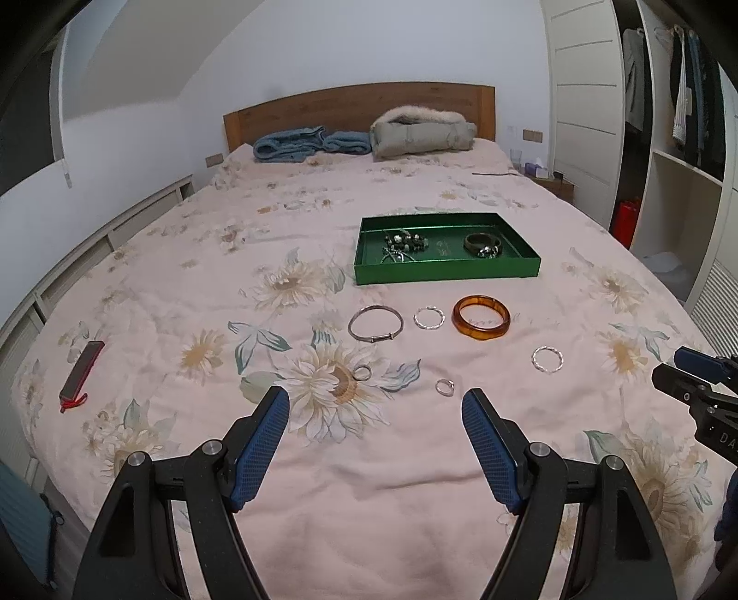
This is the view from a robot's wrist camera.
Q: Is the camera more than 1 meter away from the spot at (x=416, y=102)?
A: Yep.
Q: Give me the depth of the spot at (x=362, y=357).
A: 0.32 meters.
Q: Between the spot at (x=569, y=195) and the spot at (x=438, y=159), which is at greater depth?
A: The spot at (x=569, y=195).
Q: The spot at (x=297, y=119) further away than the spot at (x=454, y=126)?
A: Yep.
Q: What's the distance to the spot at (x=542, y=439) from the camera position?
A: 0.22 meters.
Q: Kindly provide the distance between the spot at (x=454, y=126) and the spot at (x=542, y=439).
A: 1.48 meters.
